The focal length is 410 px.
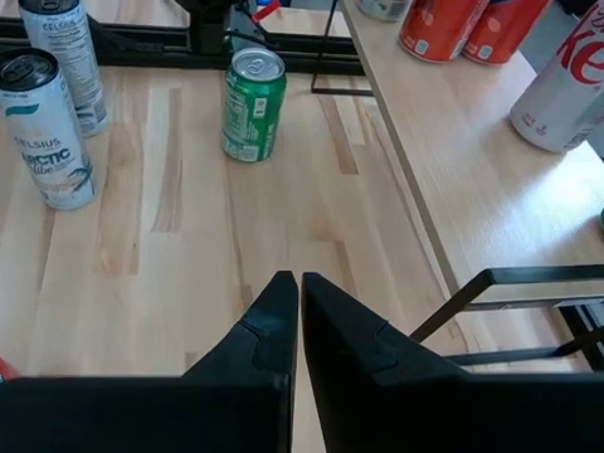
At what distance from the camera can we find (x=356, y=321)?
7.7 cm

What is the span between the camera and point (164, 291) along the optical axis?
38.5cm

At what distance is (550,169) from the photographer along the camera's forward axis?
0.369 m

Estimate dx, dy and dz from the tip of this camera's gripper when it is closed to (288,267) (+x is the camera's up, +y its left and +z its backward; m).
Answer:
(-0.025, 0.016, -0.320)

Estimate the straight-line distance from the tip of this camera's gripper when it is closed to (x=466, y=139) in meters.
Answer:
0.313

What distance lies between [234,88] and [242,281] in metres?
0.196

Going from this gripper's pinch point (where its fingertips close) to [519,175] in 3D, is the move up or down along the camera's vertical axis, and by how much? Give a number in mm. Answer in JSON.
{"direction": "up", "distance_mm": 60}

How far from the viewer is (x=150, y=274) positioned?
0.391 metres

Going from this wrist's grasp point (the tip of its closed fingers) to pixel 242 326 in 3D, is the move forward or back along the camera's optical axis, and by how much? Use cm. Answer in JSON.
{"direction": "back", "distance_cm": 3.7}

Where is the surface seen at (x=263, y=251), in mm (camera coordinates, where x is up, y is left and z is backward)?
(-26, 42, -434)

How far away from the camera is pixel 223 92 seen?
56.4cm

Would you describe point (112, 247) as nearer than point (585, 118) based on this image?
No

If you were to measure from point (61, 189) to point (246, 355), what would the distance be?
394 mm

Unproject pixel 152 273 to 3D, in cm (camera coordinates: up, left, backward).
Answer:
(-4.6, 14.8, -39.3)

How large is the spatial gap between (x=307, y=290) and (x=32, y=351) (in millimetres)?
344

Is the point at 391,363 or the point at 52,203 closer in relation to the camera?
the point at 391,363

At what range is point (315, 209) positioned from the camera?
479mm

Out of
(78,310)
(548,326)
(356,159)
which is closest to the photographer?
(78,310)

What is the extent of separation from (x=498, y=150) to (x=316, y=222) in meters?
0.195

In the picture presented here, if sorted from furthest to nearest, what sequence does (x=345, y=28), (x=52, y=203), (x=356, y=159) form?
(x=345, y=28) > (x=356, y=159) > (x=52, y=203)

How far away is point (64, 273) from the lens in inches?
14.69

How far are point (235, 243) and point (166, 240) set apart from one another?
0.237ft

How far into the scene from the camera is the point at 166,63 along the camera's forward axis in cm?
56.4

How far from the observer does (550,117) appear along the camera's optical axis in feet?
1.168

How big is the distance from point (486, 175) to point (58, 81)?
355 mm

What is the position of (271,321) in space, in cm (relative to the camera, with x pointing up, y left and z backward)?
(-1.7, 0.6, -7.5)

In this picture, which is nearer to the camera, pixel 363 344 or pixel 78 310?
pixel 363 344
